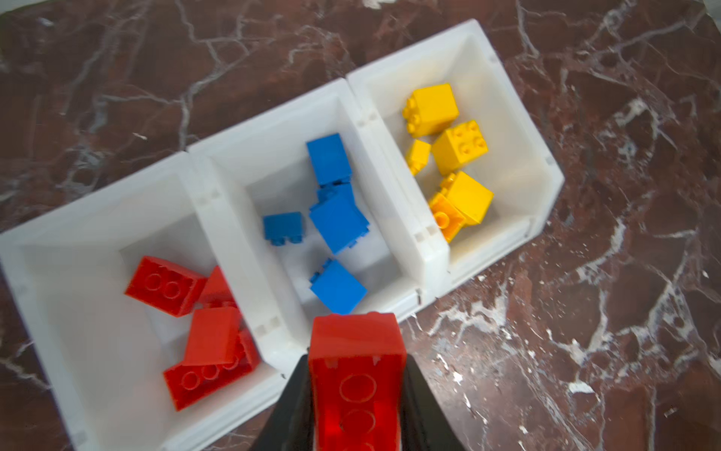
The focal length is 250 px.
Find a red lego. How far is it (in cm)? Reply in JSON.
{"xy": [356, 356], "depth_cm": 7.4}
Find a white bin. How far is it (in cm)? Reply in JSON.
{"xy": [456, 58], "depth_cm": 22.7}
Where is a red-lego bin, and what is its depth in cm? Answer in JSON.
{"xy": [191, 382], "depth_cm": 20.3}
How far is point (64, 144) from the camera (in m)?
0.235
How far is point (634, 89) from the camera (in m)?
0.313
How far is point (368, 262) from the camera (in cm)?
25.0
